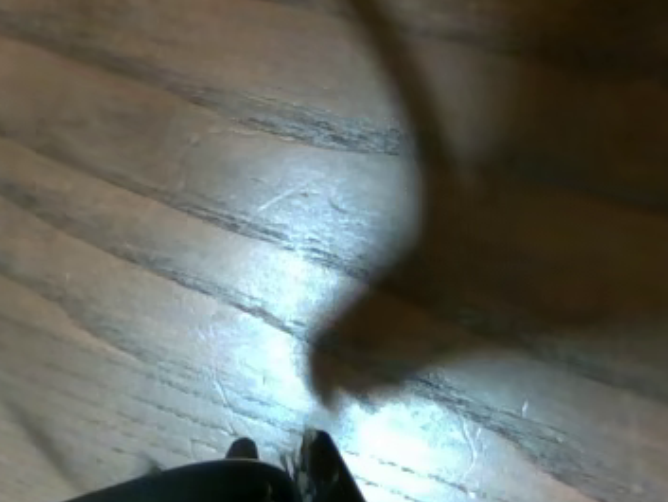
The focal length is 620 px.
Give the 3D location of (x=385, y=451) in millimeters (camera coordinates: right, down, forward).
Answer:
(9, 35, 107)

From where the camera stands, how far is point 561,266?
0.085 m

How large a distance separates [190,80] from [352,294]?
40 millimetres

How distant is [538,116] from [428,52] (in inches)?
0.62

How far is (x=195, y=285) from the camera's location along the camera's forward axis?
4.11 inches

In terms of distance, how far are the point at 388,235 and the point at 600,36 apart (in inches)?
1.41

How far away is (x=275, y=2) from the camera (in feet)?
0.269

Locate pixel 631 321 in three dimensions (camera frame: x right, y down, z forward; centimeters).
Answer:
(3.9, 0.9, 8.5)

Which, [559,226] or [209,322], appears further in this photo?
[209,322]

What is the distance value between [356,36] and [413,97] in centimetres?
1.1

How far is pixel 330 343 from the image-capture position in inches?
3.97

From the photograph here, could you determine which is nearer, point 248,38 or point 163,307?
point 248,38

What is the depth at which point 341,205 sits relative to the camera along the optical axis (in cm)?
9.1

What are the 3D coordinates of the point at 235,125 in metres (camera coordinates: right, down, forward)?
(-0.015, -0.018, 0.090)

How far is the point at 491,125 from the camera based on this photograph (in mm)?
81

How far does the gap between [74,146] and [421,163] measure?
58mm

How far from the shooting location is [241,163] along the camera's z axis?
0.093 metres

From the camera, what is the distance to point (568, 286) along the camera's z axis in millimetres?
86

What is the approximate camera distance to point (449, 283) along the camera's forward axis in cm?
9.1

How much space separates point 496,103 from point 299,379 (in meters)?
0.055

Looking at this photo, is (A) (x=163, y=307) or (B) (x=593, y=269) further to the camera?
(A) (x=163, y=307)
